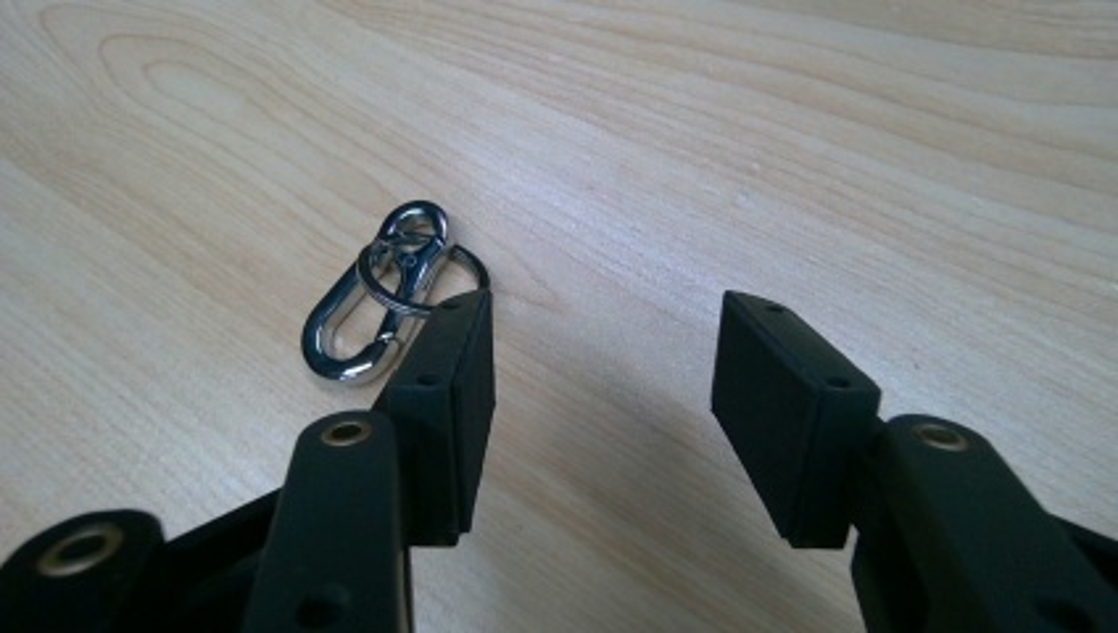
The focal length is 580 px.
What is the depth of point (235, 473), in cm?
12.7
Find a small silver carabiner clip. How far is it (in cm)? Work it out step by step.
Pixel: (412, 246)
Opposite edges: (306, 358), (450, 239)
Apparent span = sqrt((450 - 306)^2 + (358 - 239)^2) = 187 px
Actual span: about 4.4 cm
Depth = focal length * actual span / apparent span = 580 * 4.4 / 187 = 13.6 cm
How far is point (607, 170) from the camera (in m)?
0.15
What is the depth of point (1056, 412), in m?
0.12
